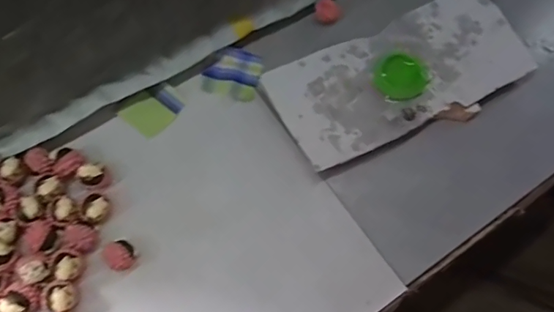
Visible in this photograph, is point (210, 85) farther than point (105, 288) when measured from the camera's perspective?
Yes

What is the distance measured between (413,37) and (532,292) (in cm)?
33.6

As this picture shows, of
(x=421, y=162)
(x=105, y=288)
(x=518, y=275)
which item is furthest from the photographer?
(x=518, y=275)

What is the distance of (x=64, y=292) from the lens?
0.881 ft

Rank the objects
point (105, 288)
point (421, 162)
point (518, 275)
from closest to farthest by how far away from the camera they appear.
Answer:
point (105, 288)
point (421, 162)
point (518, 275)

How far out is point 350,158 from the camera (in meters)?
0.309

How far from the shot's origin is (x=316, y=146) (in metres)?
0.309

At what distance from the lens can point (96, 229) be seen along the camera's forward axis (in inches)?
11.67

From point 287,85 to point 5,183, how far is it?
204 millimetres

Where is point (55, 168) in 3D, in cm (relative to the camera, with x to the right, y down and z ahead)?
(-14.9, 0.8, 30.2)

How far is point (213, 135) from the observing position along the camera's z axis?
32.6 cm

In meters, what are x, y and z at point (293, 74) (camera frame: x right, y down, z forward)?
(0.012, -0.060, 0.332)

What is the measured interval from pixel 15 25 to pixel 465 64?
1.119 ft

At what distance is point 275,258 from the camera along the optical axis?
300 millimetres

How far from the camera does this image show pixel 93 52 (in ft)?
1.103

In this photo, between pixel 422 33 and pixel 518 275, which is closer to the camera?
pixel 422 33

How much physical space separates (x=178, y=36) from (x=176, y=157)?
92mm

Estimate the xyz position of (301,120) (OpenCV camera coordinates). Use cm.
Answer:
(1.7, -2.5, 31.5)

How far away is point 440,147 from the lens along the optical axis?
338 mm

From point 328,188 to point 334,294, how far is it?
0.232ft

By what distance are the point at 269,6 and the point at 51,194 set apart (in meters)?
0.212

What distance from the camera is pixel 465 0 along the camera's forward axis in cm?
36.0
